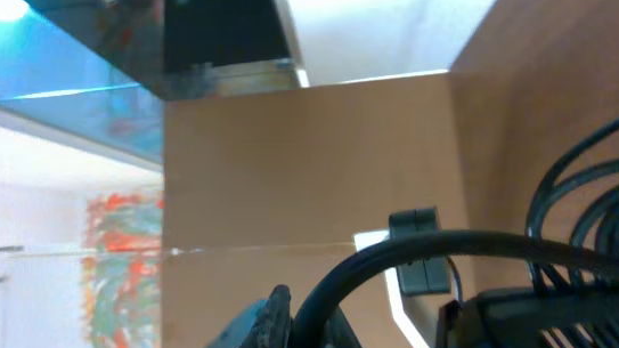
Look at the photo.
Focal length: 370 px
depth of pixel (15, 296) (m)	2.25
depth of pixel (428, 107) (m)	0.93
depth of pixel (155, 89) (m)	1.04
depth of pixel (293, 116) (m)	0.96
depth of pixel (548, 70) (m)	0.51
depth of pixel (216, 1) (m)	0.72
